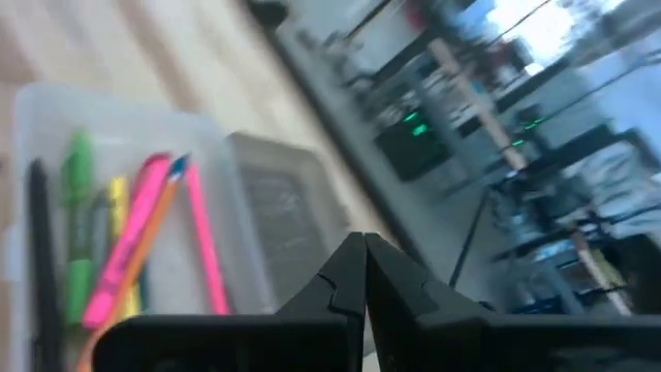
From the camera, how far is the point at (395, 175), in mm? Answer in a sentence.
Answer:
The depth of the point at (395, 175) is 2894 millimeters.
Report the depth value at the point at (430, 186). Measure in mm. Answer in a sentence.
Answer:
From the lens, the point at (430, 186) is about 3284 millimeters away.
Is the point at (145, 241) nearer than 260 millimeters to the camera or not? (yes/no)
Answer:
yes
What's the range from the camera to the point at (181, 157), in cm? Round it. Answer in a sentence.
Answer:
Seen from the camera, the point at (181, 157) lies at a depth of 27 centimeters.
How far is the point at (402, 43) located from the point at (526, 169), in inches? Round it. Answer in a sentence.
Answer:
Measured in 3D, the distance from the point at (402, 43) to the point at (526, 169) is 65 inches.
